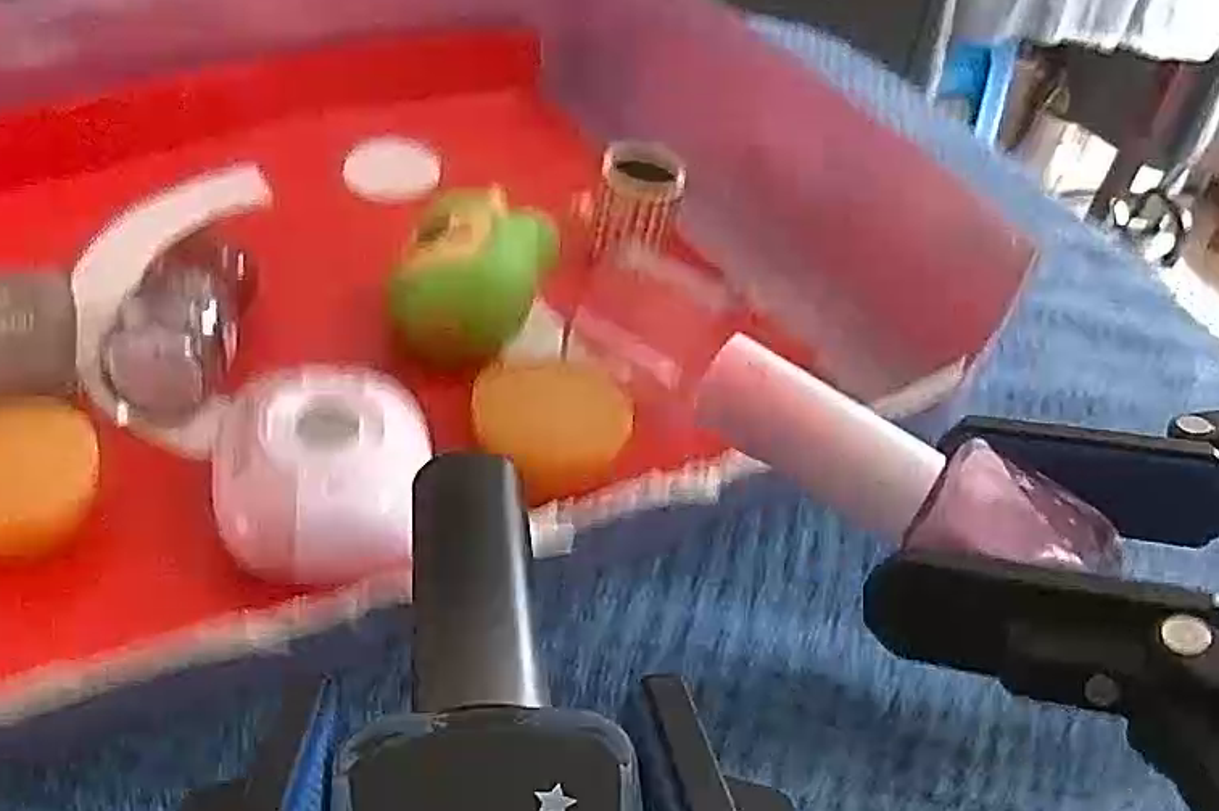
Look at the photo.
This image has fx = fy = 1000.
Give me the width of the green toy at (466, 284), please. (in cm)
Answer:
4
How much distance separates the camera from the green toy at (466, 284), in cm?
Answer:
24
